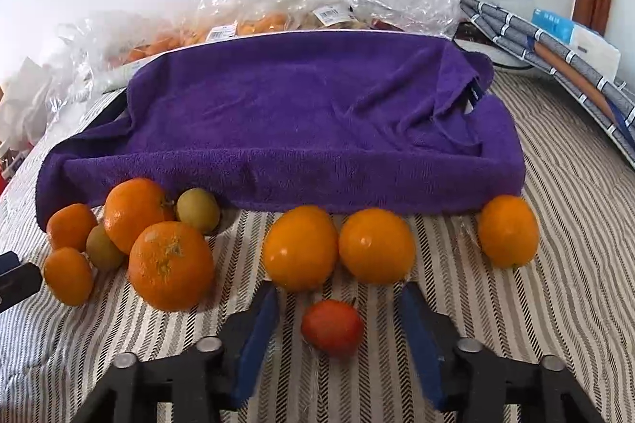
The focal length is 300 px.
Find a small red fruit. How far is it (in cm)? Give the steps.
Position in the image: (332, 324)
Edges: (304, 314), (361, 340)
Size in the image = sqrt((361 - 304)^2 + (340 - 314)^2) = 63 px
Physical size ≈ 2.3 cm
Distance = focal length * physical size / size in the image = 300 * 2.3 / 63 = 11.0 cm
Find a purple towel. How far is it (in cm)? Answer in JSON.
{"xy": [345, 121], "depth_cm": 19.4}
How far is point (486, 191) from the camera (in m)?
0.132
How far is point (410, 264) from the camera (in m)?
0.118
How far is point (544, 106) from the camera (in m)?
0.242
